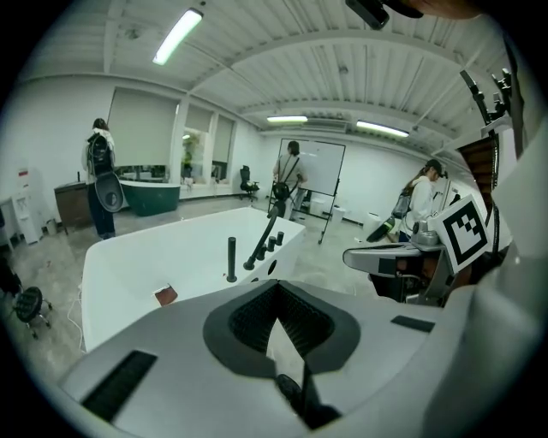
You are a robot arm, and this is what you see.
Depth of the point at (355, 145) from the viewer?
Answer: About 326.4 centimeters.
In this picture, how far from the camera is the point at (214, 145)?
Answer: About 325.1 centimeters.
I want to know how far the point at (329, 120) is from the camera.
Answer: About 277.9 centimeters.
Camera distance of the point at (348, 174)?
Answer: About 354.6 centimeters.
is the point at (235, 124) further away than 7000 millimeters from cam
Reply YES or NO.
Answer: NO.
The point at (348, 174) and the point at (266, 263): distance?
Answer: About 394.9 centimeters.
